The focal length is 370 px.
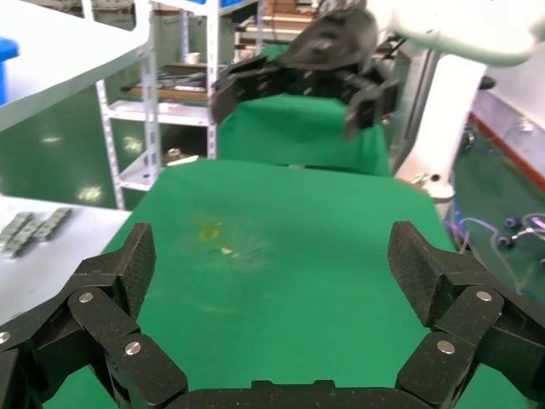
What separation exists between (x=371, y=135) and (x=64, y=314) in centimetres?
129.4

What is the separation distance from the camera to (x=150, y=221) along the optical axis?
656mm

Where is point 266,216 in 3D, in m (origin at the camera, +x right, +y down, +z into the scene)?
(-0.014, 0.024, 0.705)

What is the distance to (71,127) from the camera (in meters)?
2.875

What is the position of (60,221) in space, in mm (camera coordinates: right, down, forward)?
(-462, 38, 773)

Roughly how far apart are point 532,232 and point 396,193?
1795 millimetres

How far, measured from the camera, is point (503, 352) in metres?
0.104

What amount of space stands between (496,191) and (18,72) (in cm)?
287.5

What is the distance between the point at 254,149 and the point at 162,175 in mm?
665

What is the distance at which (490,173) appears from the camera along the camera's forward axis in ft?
9.464

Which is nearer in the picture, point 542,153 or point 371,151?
point 371,151

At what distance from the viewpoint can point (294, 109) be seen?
132.9 centimetres

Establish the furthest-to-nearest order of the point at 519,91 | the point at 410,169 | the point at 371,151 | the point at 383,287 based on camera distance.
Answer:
the point at 519,91 → the point at 410,169 → the point at 371,151 → the point at 383,287

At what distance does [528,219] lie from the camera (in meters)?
2.326

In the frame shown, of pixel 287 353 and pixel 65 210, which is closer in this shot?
pixel 287 353

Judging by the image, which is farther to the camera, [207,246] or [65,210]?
[65,210]

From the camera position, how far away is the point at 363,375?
45.0 centimetres

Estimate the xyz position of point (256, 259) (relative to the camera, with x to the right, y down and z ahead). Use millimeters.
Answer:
(-27, 89, 602)

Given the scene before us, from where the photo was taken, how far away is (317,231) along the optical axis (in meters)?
0.680

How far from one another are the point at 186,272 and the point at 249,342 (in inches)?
6.08

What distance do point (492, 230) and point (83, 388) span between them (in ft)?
7.907

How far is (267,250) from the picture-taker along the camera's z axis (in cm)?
62.1

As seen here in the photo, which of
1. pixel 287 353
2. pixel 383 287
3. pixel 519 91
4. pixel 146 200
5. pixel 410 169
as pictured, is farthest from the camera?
pixel 519 91
